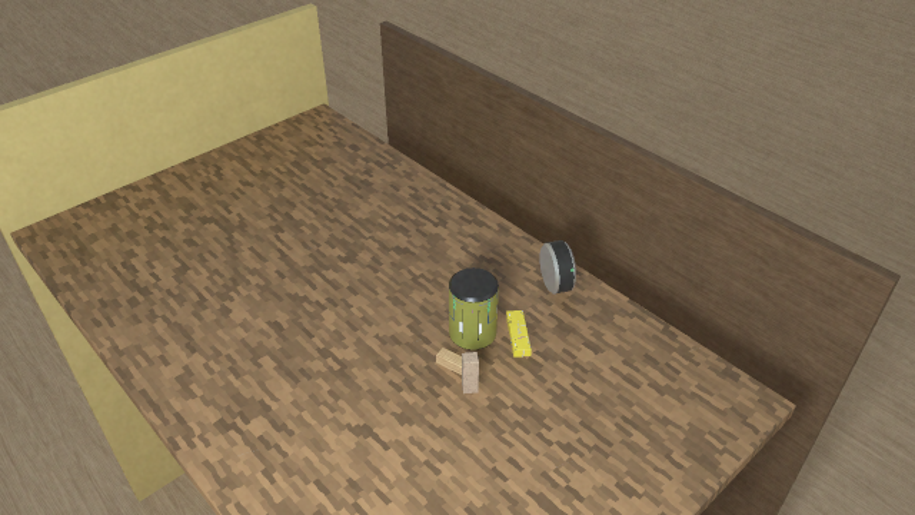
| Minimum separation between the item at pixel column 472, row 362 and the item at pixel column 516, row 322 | 7.5 cm |
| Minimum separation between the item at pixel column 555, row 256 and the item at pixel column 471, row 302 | 11.2 cm |
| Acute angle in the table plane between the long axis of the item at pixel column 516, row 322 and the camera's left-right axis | 85 degrees |
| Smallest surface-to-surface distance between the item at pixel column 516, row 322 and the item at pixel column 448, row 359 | 6.8 cm |
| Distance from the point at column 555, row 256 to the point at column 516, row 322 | 12.2 cm |
